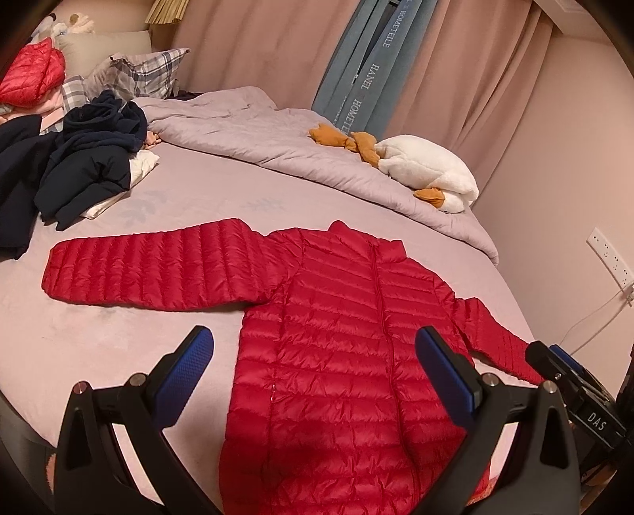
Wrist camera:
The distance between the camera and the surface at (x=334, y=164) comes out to 76.1 cm.
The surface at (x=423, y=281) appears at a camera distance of 51.0 cm.
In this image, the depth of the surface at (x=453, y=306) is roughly 48.1 cm.
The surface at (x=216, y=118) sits 78.8 cm from the camera.
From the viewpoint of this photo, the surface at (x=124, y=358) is 21.4 cm away.
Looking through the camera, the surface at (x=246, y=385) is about 24.7 cm away.
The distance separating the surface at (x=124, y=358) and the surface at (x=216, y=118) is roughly 90.6 cm.
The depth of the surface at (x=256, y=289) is 32.9 cm.
